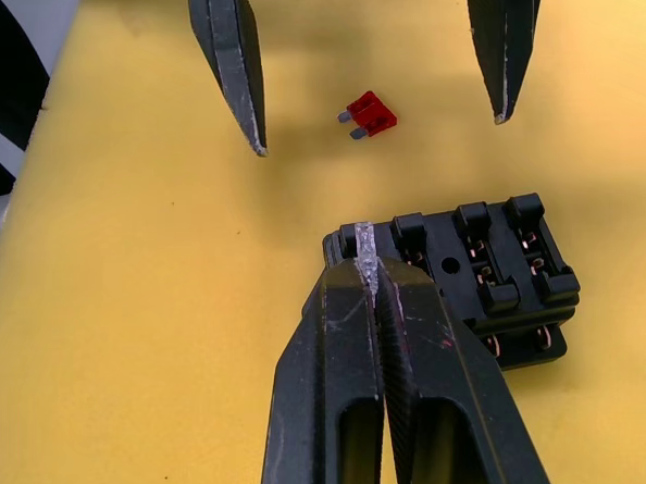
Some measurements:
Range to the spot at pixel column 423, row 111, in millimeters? 172 millimeters
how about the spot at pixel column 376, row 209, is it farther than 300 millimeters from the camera nope
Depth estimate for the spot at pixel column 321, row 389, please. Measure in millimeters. 61 millimeters
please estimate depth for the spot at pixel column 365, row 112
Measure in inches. 6.6 inches
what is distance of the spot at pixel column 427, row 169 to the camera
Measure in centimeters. 16.0 centimeters
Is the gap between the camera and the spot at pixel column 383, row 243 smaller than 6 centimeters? nope
